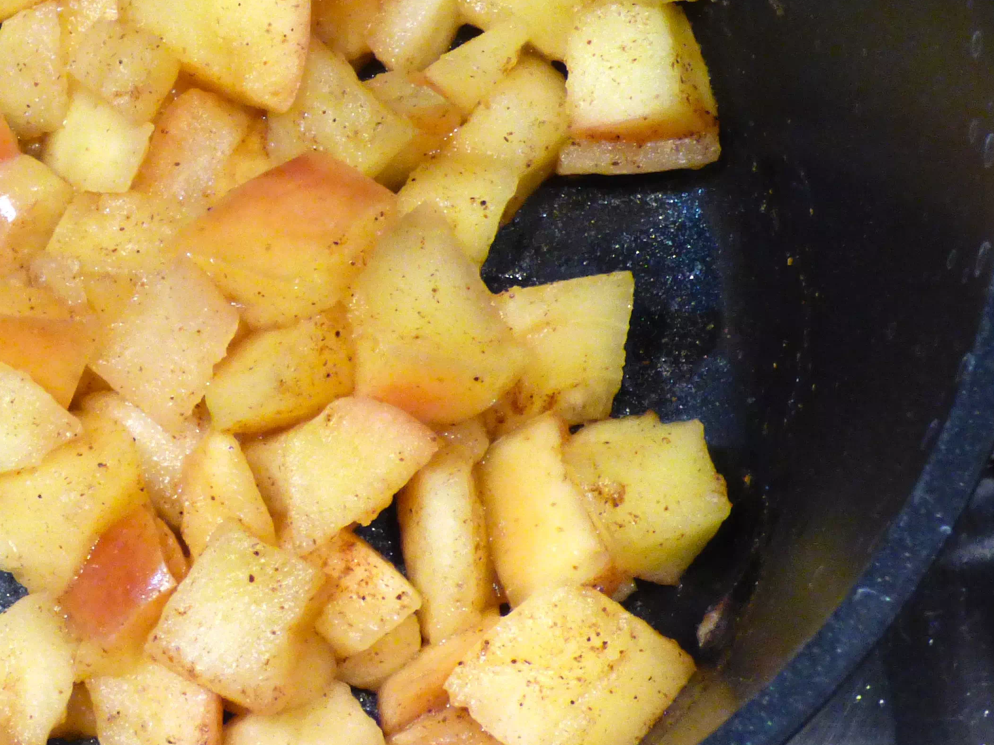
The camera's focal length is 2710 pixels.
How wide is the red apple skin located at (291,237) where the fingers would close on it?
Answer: 1.5 cm
